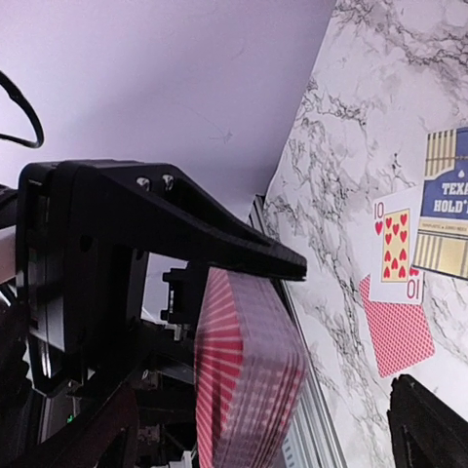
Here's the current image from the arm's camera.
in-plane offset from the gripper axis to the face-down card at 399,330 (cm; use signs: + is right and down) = [10.3, 7.9]
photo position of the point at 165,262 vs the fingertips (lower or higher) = higher
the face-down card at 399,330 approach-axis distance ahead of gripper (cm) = 11.2
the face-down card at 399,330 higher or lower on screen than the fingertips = higher
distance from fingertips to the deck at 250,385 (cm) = 3.3
